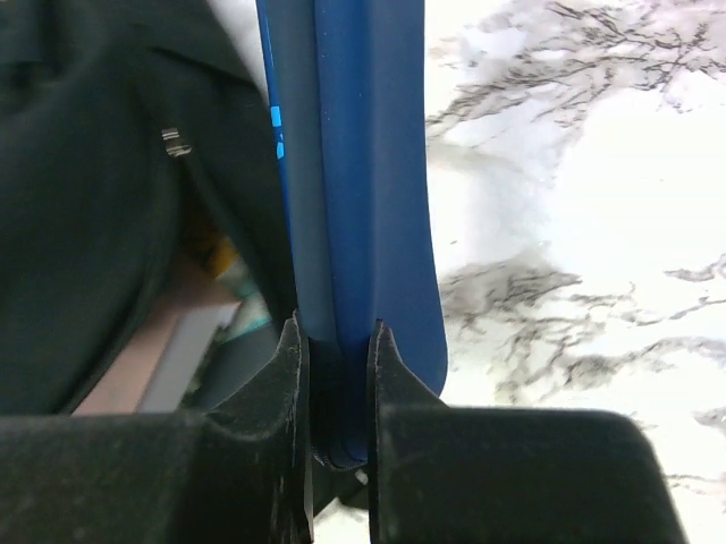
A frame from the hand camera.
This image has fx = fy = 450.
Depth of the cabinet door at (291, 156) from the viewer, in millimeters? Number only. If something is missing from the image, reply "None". None
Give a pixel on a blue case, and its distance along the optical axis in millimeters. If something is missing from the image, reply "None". (363, 204), 119 mm
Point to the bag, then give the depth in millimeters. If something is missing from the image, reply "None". (102, 204), 203 mm
